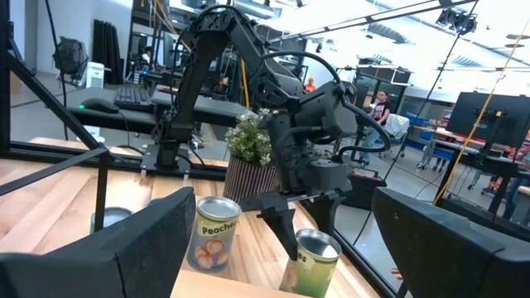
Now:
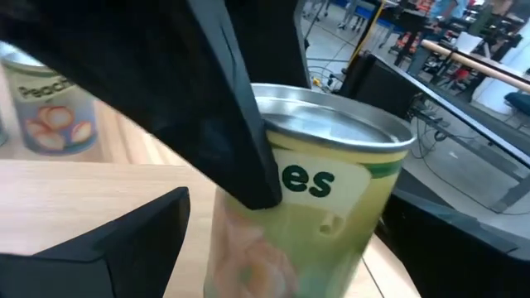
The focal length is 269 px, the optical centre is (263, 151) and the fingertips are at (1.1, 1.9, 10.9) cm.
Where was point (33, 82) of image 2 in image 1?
[211, 225]
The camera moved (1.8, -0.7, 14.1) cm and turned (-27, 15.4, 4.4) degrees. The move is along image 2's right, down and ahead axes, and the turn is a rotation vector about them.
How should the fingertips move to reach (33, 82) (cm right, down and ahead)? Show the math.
Same point in image 1: (211, 225)
Lens distortion: small
Corrected for the turn = (211, 225) rotated by (27, -15.4, -4.4) degrees = (132, 103)
Parallax in x = 132 - 33 = 99 px
Pixels from centre = 132 - 263 = -131 px
Depth = (focal length * move right - pixels from centre * move ahead) / parallax = (269 * 1.8 - (-131) * 14.1) / 99 = (484.2 - (-1847.1)) / 99 = 2331.3 / 99 = 23.5 cm
Right of the camera ≈ -20.3 cm
Down from the camera ≈ -6.1 cm
Offset = (right, down, depth) - fingertips = (-20.3, -6.1, 23.5) - (1.1, 1.9, 10.9) = (-21.4, -8.0, 12.6) cm
Between the fingers? no
